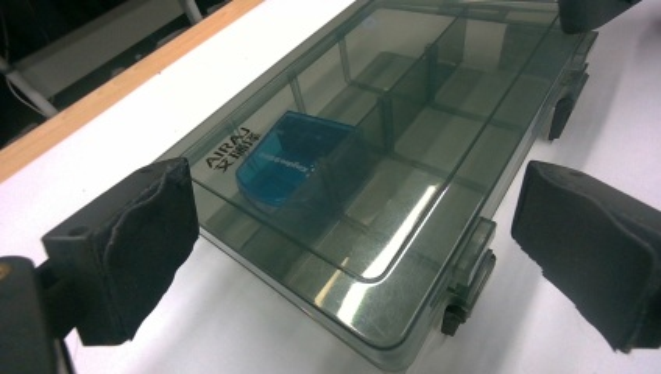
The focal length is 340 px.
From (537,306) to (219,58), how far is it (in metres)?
0.307

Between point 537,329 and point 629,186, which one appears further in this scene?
point 629,186

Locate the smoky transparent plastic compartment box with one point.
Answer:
(406,156)

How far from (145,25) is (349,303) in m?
1.787

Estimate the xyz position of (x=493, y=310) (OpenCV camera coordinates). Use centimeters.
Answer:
(6.3, 4.8, 13.1)

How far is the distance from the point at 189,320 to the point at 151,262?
9.6 centimetres

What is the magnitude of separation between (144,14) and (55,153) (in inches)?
61.06

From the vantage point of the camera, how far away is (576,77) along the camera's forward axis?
0.157 meters

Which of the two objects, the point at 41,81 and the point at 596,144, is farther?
the point at 41,81

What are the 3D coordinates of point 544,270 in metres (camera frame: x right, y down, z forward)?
(0.054, 0.021, 0.084)

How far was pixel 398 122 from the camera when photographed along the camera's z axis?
0.187 metres

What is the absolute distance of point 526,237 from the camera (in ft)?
0.293

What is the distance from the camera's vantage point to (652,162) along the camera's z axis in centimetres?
15.9

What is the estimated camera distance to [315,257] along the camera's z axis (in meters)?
0.159

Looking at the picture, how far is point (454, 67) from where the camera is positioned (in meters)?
0.222

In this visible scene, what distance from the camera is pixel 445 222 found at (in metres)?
0.159

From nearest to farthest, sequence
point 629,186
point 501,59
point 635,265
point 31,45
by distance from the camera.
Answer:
1. point 635,265
2. point 629,186
3. point 501,59
4. point 31,45

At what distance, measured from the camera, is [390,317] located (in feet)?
0.443
